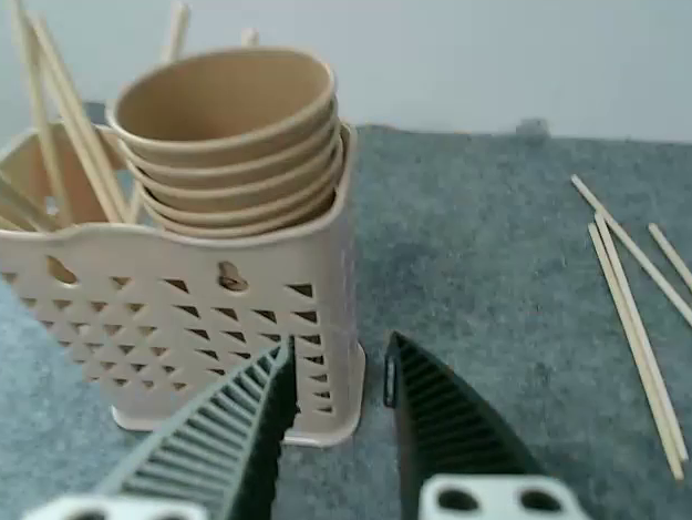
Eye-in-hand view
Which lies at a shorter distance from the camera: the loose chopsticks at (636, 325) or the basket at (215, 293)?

Closer: the basket

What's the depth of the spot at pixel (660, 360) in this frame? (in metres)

It's 0.271 m away.

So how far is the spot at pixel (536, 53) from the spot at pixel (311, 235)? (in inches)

Around 14.6 in.

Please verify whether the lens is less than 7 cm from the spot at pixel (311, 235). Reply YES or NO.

NO

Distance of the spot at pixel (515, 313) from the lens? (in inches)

Maybe 11.9 in.

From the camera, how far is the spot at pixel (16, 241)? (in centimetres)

It's 18.8 cm away.

